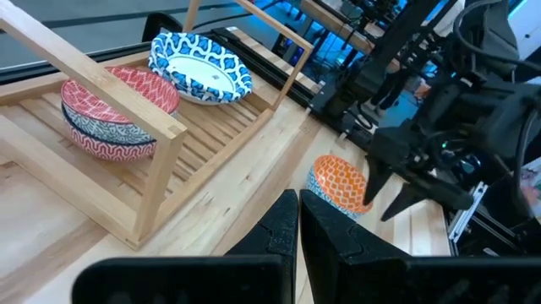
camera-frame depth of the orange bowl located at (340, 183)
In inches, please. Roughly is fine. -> 19 inches
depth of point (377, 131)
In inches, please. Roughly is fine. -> 15 inches
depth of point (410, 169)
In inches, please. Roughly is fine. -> 15 inches
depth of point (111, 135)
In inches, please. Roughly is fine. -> 12 inches
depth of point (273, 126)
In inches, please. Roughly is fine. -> 23 inches
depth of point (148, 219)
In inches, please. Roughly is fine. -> 11 inches
